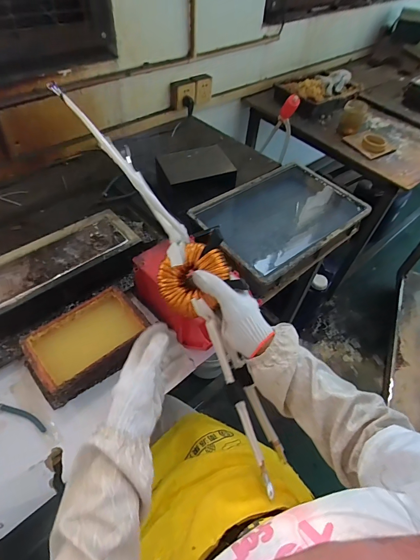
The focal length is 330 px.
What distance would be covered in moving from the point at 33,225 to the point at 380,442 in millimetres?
866

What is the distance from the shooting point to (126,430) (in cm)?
38.3

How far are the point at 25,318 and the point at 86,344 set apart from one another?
5.52 inches

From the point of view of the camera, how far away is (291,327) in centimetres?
45.8

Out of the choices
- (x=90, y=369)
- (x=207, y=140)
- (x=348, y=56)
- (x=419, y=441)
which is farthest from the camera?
(x=348, y=56)

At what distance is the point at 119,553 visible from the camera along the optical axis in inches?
13.21

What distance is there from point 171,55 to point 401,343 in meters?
1.517

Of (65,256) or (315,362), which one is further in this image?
(65,256)

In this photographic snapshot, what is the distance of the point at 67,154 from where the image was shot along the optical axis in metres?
1.102

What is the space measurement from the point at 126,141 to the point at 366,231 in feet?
3.612

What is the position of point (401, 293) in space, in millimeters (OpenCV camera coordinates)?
(1060, 73, 1820)

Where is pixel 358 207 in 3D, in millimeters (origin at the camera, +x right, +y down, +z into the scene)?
(431, -209, 950)

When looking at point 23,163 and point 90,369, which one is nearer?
point 90,369

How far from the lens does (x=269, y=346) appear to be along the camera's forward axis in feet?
1.432

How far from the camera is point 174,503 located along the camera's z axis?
51.8 centimetres

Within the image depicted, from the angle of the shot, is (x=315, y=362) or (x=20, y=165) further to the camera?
(x=20, y=165)

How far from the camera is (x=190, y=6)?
3.585 feet

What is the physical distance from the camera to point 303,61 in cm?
177.1

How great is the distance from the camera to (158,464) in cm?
59.9

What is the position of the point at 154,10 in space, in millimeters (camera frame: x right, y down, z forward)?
(-175, -842, 1025)

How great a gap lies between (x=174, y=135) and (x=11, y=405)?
3.348 ft

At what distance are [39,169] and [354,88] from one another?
1.513 metres

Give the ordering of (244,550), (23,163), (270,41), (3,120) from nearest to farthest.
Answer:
(244,550) < (3,120) < (23,163) < (270,41)
